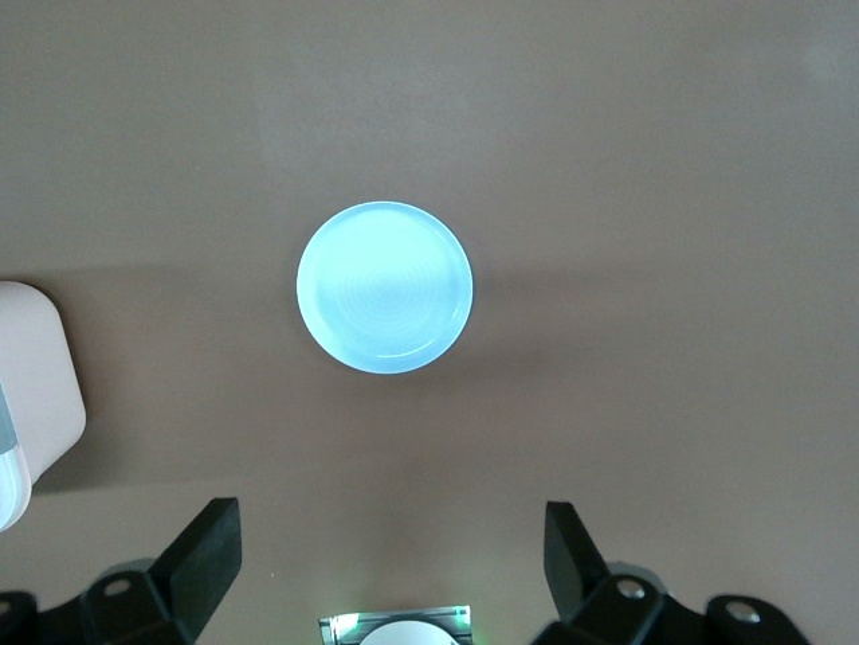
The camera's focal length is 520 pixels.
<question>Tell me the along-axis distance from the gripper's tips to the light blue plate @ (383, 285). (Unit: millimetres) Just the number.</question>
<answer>403</answer>
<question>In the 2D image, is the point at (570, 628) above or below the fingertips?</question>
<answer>below</answer>
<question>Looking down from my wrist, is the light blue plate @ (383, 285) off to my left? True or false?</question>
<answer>true</answer>
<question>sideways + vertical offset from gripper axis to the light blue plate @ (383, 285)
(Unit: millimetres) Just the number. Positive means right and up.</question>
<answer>(-39, 55)</answer>
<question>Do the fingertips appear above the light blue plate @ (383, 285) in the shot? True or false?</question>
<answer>false</answer>
